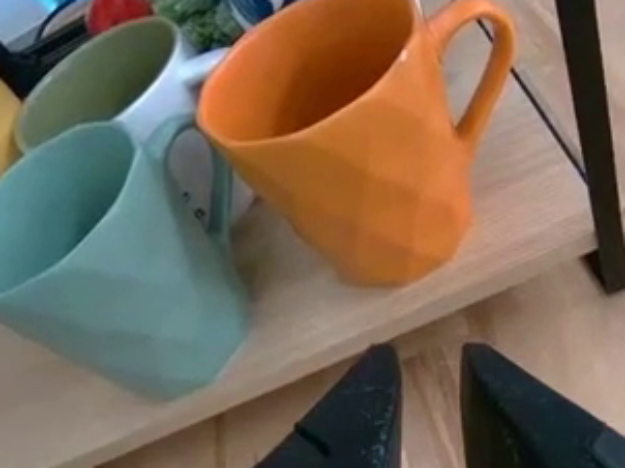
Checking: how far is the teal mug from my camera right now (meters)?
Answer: Looks like 0.23 m.
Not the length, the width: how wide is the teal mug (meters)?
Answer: I'd say 0.11 m.
